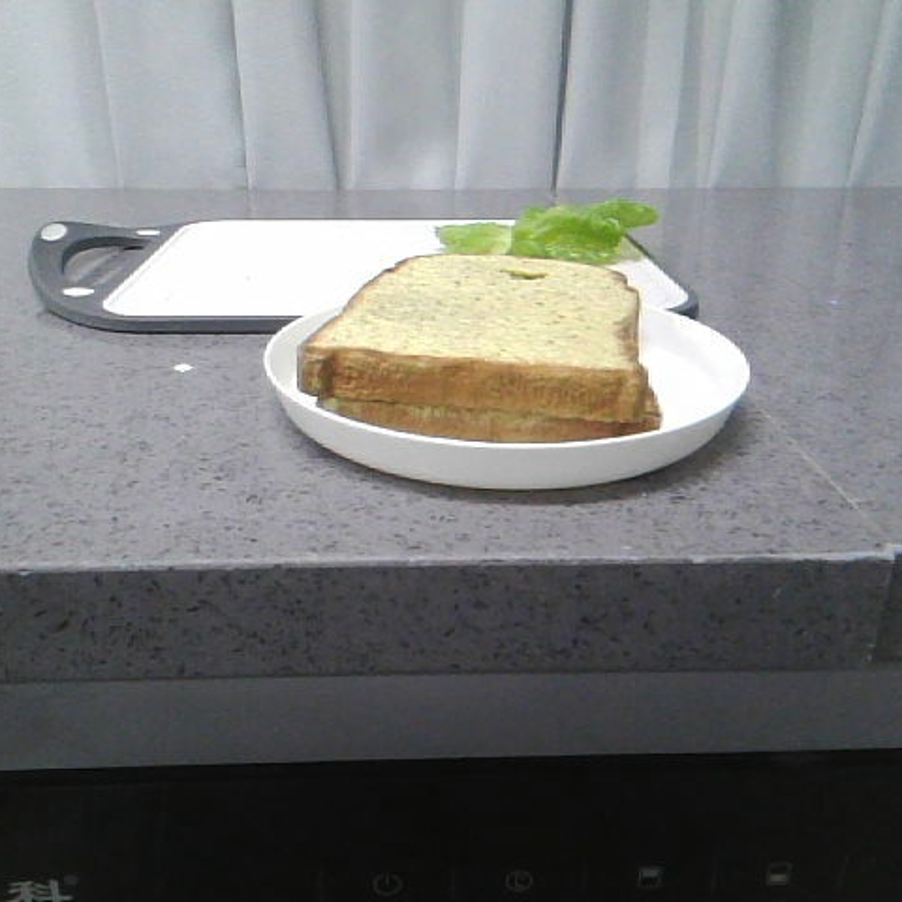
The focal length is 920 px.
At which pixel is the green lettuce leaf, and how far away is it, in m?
(587, 228), 0.542 m
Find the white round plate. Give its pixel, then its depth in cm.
(690, 367), 38.3 cm
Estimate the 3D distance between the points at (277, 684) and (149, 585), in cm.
6.3
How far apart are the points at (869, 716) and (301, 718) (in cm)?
19.1
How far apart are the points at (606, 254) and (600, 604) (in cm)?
32.5
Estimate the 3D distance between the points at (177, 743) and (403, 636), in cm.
9.5
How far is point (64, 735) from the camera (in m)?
0.30
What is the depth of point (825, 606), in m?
0.27
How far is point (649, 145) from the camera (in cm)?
84.9
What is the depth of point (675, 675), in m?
0.31
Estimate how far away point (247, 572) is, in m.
0.26
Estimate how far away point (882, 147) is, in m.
0.84
